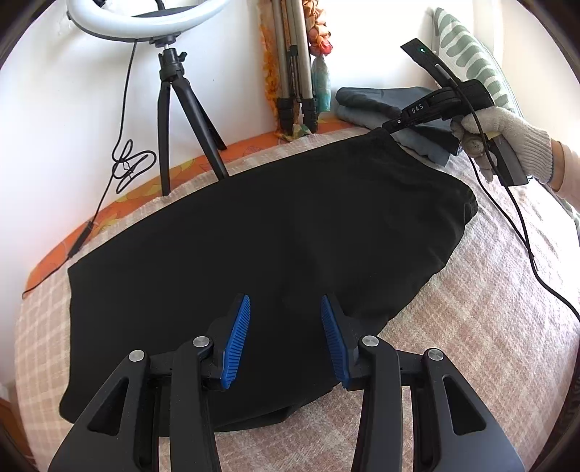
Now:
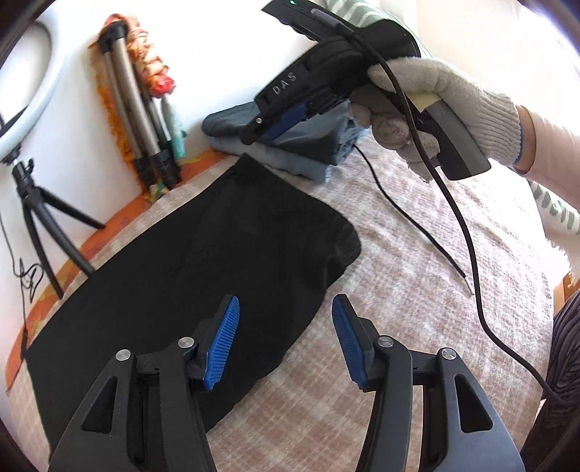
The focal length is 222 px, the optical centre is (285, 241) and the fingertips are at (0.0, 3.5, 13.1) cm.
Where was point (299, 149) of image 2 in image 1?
[432, 136]
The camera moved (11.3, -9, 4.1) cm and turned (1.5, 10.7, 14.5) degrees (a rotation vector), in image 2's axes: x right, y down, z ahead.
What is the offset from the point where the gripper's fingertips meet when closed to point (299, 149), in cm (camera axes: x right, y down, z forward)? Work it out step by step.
Same point in image 1: (432, 136)
Lens distortion: too large to triangulate
Depth by eye ≈ 26.2 cm
Right of the camera ≈ 1.8 cm
Down from the camera ≈ -11.6 cm
From the fingertips = (right, down, depth) - fingertips = (1.8, -11.6, 26.2) - (0.0, 3.5, 13.1) = (1.8, -15.1, 13.1) cm
Would closing now pinch that exact spot? no
